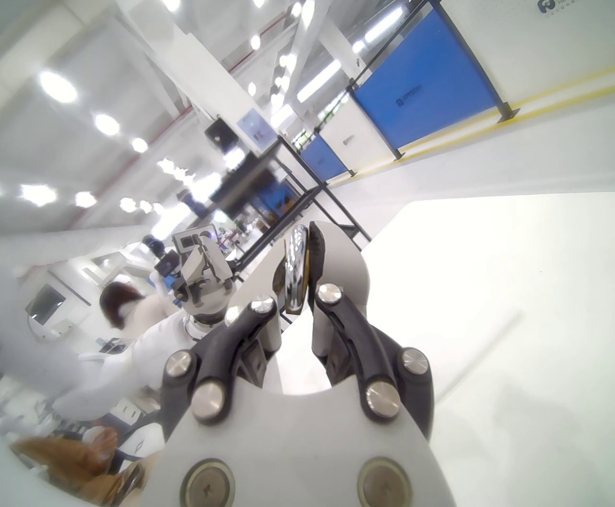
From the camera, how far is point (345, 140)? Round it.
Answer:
Somewhere near 3.5 meters.
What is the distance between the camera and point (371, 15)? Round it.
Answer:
Somewhere near 5.3 meters.
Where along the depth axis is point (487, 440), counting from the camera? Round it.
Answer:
That's 0.2 meters.
